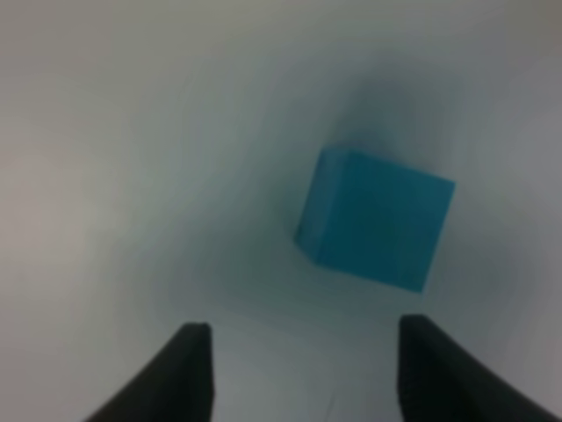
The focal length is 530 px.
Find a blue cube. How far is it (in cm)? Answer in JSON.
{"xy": [376, 230], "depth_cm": 17.6}
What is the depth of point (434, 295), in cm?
22.6
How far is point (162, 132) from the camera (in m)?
0.202
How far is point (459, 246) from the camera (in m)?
0.226
